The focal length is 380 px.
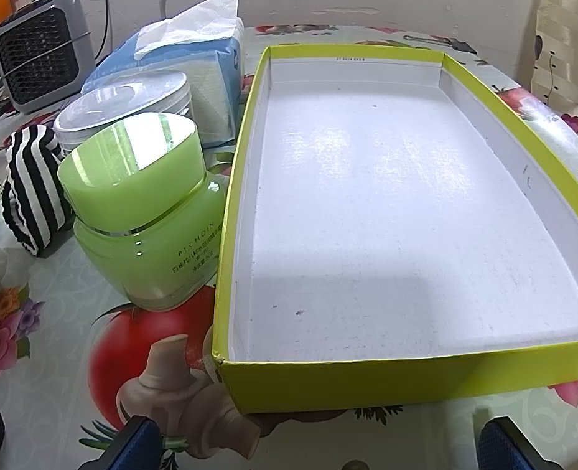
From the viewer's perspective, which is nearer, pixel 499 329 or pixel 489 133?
pixel 499 329

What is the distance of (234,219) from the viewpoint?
132 mm

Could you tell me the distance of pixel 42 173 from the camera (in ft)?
0.51

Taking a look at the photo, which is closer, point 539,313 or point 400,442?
point 400,442

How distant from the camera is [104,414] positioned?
11.2 cm

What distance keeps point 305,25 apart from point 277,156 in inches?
14.86

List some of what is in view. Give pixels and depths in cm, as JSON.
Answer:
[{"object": "tissue pack", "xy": [188, 64], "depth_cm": 19.3}, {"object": "green jar", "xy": [145, 220], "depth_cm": 11.5}, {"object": "rolled black-and-white striped sock", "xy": [33, 188], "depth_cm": 15.4}, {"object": "shallow lime-green box", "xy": [443, 375], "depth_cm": 9.2}]

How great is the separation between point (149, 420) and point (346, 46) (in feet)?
0.97

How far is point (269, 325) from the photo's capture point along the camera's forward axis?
0.13 metres

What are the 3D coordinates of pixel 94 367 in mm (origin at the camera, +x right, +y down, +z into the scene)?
(-76, 47, 126)

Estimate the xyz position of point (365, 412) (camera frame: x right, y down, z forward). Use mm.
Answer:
(24, 55, 108)

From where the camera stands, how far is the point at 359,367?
87 millimetres

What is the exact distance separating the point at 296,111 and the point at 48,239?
17.6 cm

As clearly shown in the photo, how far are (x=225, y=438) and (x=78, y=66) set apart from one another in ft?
1.40

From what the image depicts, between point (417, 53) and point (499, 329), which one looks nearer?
point (499, 329)

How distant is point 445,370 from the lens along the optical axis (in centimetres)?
9.0

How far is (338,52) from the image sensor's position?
29.2 centimetres

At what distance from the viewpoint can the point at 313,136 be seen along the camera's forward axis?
22.9cm
